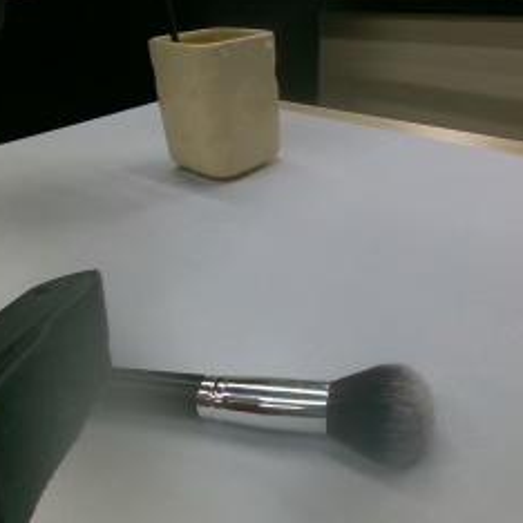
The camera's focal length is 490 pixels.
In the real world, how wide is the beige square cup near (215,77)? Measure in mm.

Roughly 97mm

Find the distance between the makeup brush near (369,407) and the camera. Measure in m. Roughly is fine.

Roughly 0.17m

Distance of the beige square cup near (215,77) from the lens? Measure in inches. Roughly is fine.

Roughly 14in

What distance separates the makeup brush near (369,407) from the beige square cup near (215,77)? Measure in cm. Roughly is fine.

Roughly 28cm

